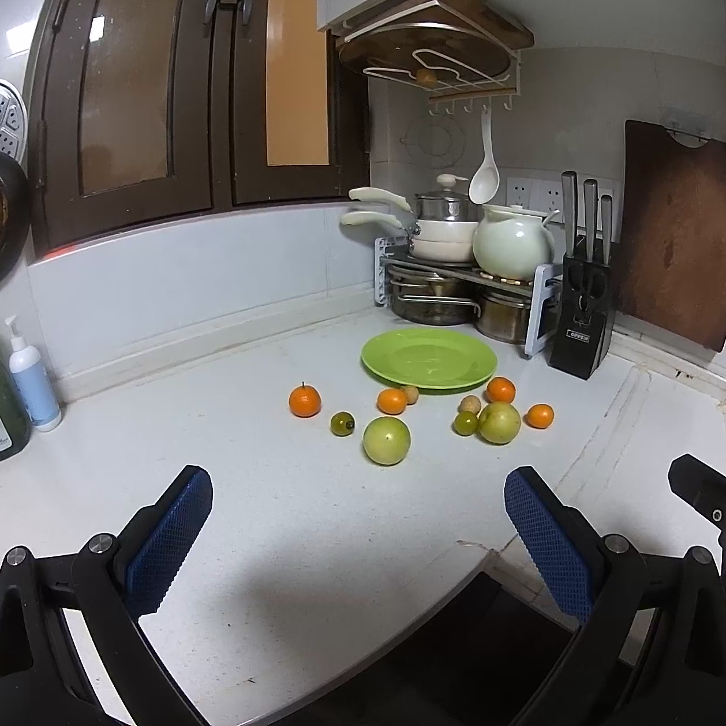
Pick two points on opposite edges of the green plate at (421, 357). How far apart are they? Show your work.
Actual size ~ 22.2 cm
Edge pixels: (361, 358), (496, 358)
Apparent size = 496 - 361 = 135 px
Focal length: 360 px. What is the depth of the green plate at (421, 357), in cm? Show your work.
Distance = focal length * actual size / apparent size = 360 * 22.2 / 135 = 59.2 cm
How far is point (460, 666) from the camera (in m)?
0.203
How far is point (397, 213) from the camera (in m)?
0.775
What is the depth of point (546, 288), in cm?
54.0
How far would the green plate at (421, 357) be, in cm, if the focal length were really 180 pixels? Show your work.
Distance = focal length * actual size / apparent size = 180 * 22.2 / 135 = 29.6 cm
